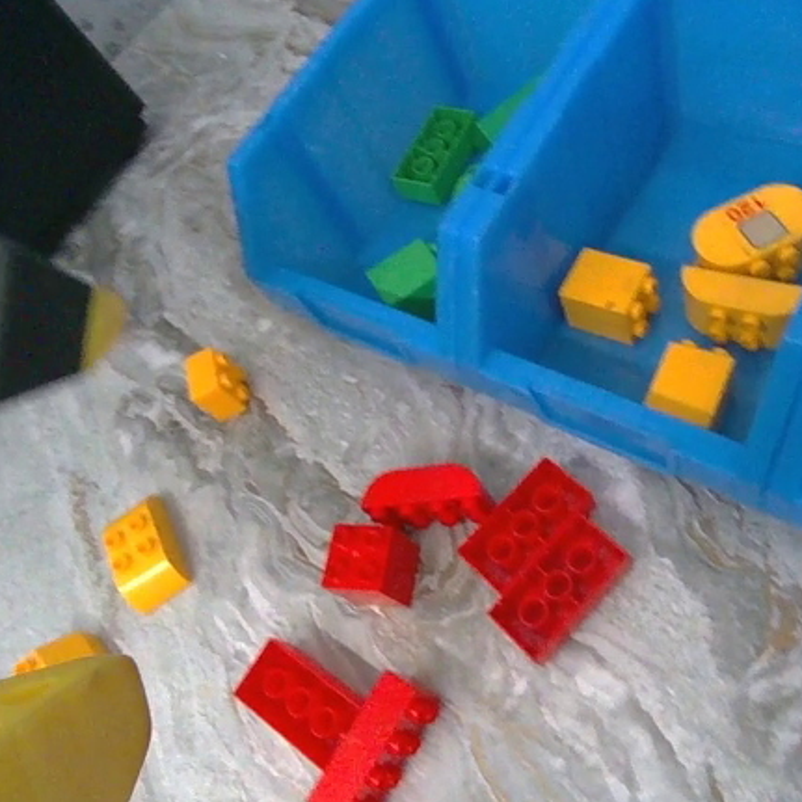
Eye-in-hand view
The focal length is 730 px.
<question>Moving a pointer rightward across the image, is the red lego at pixel (546,495) reached after the stray orange brick at pixel (220,391)?</question>
<answer>yes</answer>
<question>If a robot sorting these two by position mixed up its rule and ordered them right-to-left instead of left-to-right, which comes first, the small green plastic brick at pixel (427,177) or the stray orange brick at pixel (220,391)?</question>
<answer>the small green plastic brick</answer>
<question>Pulling the red lego at pixel (546,495) toward the side edge of the photo it's closest to: right or left?</question>
<answer>right</answer>
<question>Which is nearer to bumping into the bottom border of the picture: the small green plastic brick at pixel (427,177) or the stray orange brick at pixel (220,391)?</question>
<answer>the stray orange brick</answer>
